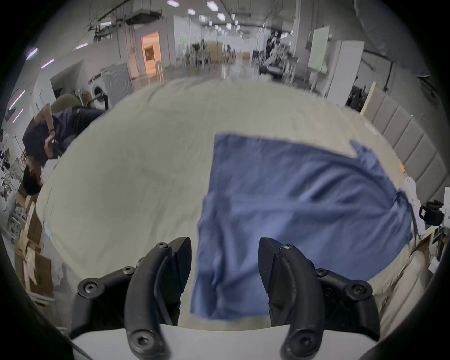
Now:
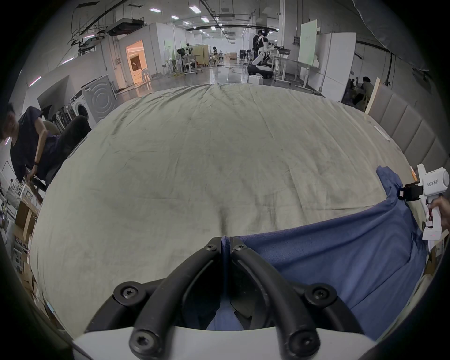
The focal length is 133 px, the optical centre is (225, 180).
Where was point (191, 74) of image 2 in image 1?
[203, 69]
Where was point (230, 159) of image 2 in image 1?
[227, 116]
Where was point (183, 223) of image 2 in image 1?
[195, 138]
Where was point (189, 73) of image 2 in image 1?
[202, 68]
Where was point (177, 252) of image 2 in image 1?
[190, 148]
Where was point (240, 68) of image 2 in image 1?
[252, 68]
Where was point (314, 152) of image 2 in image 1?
[286, 120]
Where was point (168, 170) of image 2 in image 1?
[189, 119]
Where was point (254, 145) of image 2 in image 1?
[244, 112]
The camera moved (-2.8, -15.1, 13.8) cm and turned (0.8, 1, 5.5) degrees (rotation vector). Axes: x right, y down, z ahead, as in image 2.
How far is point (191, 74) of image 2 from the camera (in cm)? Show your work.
Same point in image 1: (203, 69)
Lens distortion: too large to triangulate
Depth: about 373.1 cm
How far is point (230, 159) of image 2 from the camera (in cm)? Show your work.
Same point in image 1: (227, 116)
Lens distortion: too large to triangulate
Depth: about 24.7 cm
